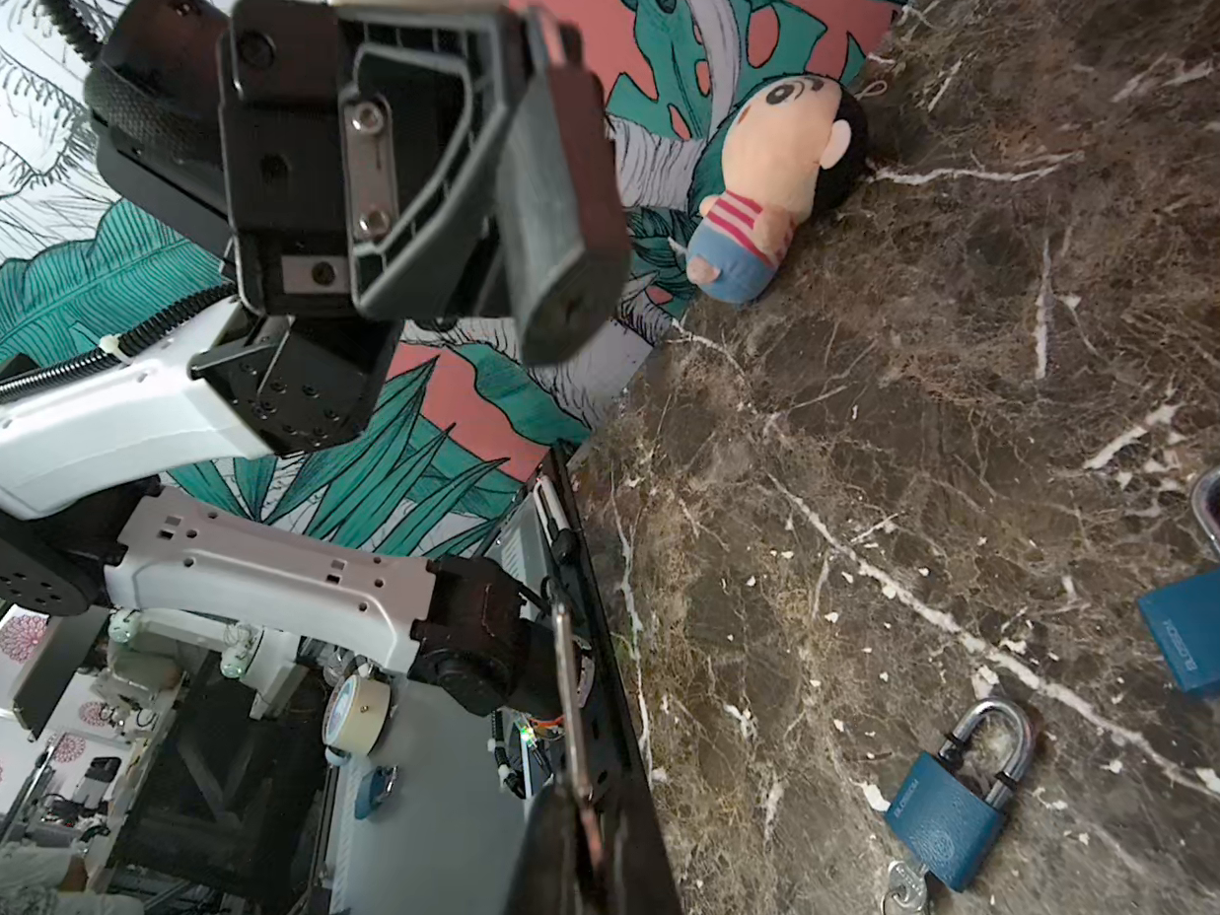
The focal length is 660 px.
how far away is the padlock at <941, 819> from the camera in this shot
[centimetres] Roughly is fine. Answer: about 27 cm
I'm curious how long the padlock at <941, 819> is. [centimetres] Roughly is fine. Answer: about 7 cm
